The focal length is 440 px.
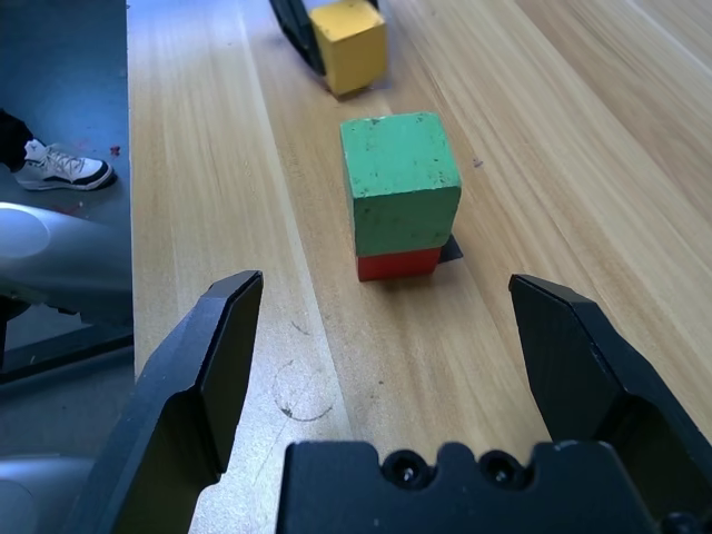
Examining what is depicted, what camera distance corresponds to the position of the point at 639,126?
27.8 cm

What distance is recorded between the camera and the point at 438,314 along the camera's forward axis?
0.706 feet

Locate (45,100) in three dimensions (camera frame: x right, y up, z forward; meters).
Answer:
(-1.029, 0.556, 1.471)

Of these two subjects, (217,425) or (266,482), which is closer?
(217,425)

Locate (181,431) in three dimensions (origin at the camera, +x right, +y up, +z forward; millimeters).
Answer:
(-30, -30, 80)

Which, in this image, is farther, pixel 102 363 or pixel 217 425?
pixel 102 363

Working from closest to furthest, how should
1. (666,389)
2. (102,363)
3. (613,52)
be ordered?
(666,389) < (613,52) < (102,363)

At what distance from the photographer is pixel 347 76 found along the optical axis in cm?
28.4

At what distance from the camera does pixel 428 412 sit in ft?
0.624

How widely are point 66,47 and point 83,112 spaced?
0.425 meters

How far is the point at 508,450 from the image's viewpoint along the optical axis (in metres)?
0.181

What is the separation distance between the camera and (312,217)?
249mm

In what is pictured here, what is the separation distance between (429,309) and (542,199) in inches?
3.88

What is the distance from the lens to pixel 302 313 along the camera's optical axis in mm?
218

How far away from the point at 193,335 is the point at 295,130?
219mm

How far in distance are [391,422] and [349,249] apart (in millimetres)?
92

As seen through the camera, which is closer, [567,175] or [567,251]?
[567,251]

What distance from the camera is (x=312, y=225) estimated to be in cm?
24.6

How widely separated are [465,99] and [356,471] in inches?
11.32

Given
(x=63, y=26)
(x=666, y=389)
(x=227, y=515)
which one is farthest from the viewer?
(x=63, y=26)

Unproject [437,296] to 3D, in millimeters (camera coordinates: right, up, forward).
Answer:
(45, -16, 220)

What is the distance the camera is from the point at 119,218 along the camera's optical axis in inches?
47.31

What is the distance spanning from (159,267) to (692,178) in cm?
30.7
